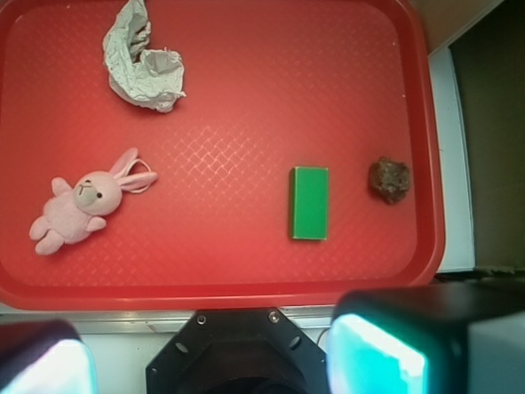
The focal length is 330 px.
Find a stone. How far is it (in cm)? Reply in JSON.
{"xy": [391, 181], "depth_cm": 27.8}
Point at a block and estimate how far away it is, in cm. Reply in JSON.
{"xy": [310, 201], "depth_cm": 28.0}
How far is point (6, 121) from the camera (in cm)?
28.8
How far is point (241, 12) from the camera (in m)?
0.302
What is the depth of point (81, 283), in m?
0.282
